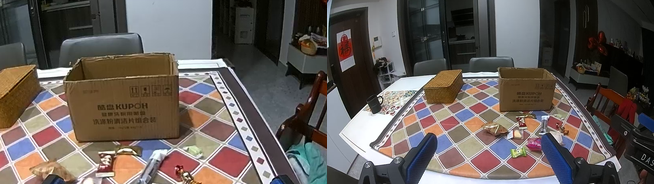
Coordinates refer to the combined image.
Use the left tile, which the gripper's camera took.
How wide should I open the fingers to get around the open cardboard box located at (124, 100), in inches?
9.0 in
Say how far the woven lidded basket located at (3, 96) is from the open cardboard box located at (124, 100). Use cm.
36.7 cm
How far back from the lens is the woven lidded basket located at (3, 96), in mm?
555 mm
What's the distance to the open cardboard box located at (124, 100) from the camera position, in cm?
47.6 cm
